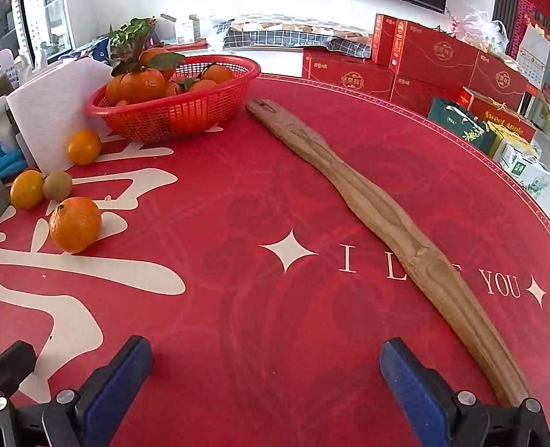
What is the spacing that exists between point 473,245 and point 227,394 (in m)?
0.182

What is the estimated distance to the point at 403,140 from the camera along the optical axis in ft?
0.820

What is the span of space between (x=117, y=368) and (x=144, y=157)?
185mm

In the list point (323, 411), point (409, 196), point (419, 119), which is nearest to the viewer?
point (323, 411)

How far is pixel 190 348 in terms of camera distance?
0.107 meters

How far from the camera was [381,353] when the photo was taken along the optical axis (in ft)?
0.337

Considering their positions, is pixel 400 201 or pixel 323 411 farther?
pixel 400 201

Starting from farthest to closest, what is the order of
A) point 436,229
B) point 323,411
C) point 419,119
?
point 419,119 > point 436,229 > point 323,411

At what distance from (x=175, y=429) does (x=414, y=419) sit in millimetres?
92

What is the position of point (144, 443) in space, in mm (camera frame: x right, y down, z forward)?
(-54, 88, 75)

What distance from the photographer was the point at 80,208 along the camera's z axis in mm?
133

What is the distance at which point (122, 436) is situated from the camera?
0.076 metres

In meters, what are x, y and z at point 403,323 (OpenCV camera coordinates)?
(0.064, 0.048, 0.118)

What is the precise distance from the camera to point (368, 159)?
0.216 metres

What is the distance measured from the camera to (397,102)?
114.8 cm

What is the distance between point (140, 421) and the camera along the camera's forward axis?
3.21 inches

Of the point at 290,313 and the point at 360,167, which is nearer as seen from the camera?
the point at 290,313

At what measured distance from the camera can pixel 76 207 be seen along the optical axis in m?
0.132

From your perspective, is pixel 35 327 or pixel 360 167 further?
pixel 360 167

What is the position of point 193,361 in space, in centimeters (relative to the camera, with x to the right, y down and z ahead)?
(-3.5, 5.9, 10.3)

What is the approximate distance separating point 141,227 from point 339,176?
0.438ft

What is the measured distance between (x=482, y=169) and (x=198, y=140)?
296 mm

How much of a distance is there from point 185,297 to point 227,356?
0.037m
